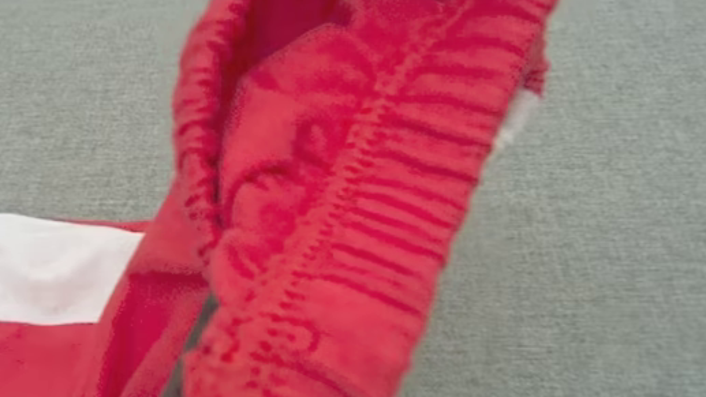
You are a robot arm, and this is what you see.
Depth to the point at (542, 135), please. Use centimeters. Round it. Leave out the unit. 23
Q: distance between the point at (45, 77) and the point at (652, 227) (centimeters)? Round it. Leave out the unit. 22
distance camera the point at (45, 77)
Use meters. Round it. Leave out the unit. 0.25
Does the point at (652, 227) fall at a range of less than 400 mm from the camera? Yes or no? yes
